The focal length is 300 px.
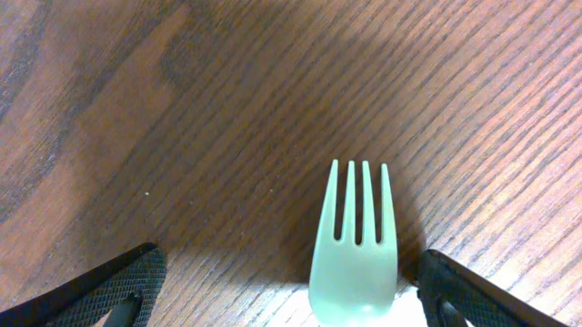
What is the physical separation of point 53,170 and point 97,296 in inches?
1.98

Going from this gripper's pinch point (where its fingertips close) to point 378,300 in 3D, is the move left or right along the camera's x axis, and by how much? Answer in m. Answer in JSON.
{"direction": "right", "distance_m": 0.027}

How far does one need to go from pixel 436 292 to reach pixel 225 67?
9.0 centimetres

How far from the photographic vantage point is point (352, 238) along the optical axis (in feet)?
0.292

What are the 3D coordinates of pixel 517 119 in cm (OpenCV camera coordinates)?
(7.0, -1.3, 8.9)

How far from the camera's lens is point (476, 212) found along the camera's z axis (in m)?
0.093

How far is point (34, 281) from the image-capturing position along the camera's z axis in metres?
0.098

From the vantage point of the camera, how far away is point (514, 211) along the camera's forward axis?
92 mm

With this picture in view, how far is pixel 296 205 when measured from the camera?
9.3 cm

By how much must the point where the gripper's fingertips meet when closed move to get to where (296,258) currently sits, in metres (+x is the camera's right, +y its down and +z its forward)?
(0.003, -0.004, 0.000)

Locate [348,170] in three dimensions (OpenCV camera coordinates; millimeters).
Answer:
(19, 2, 91)

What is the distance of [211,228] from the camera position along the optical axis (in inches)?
3.72

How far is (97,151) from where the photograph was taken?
9.3 centimetres

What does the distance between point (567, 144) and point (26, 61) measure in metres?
0.168

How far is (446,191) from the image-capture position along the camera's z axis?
9.2 centimetres

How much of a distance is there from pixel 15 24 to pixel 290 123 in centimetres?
8.8

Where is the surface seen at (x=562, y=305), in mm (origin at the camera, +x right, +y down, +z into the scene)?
(89, 47, 96)

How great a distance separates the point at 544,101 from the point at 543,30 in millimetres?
21

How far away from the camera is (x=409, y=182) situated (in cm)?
9.1

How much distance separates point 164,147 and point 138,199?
1.9 centimetres

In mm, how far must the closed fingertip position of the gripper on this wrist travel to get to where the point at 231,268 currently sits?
18
